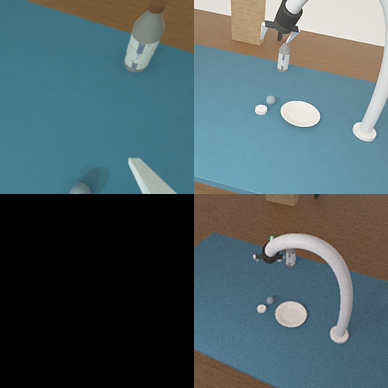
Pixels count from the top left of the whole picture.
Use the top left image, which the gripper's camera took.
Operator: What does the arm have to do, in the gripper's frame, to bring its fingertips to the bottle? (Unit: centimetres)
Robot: right by 15.6; up by 12.2; forward by 26.1
